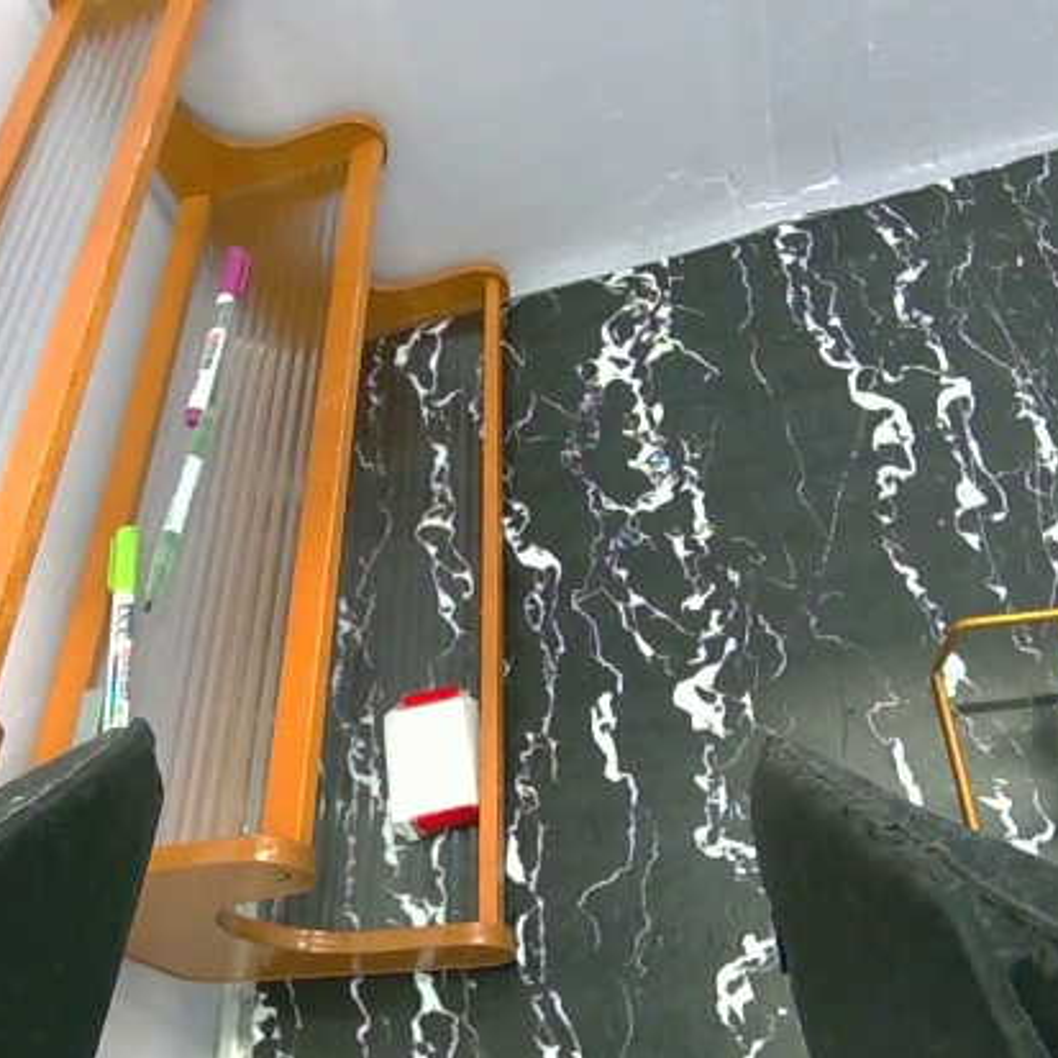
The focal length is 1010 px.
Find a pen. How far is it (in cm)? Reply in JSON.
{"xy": [219, 339], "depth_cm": 57.5}
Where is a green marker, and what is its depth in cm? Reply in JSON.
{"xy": [124, 577], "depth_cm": 49.3}
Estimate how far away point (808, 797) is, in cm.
12.2
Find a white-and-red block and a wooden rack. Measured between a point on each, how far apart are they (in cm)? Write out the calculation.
White-and-red block: pixel (434, 759), depth ~ 54.5 cm
Wooden rack: pixel (313, 513), depth ~ 47.7 cm
Gap across the image ~ 13.7 cm
Depth gap = 54.5 - 47.7 = 6.8 cm
Straight-line distance = sqrt(gap across the image**2 + depth gap**2) = sqrt(13.7**2 + 6.8**2) = 15.3 cm
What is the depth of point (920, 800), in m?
0.48
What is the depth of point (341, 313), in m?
0.55
